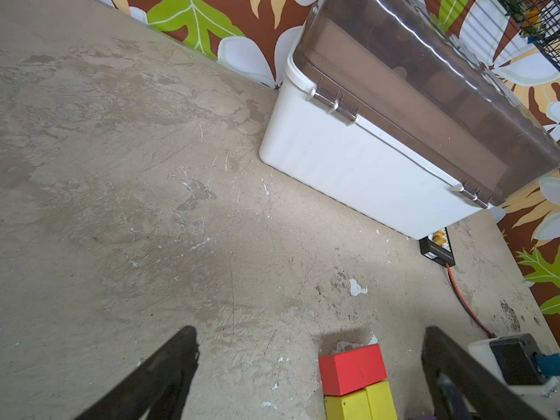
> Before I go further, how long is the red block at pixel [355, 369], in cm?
Probably 7 centimeters.
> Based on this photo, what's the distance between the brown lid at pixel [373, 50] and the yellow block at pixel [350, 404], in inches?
Roughly 12 inches.
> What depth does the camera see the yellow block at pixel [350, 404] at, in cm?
21 centimeters from the camera.
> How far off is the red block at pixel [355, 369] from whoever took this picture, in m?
0.22 meters from the camera.
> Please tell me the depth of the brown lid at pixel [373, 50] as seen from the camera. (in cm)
It's about 22 centimeters away.
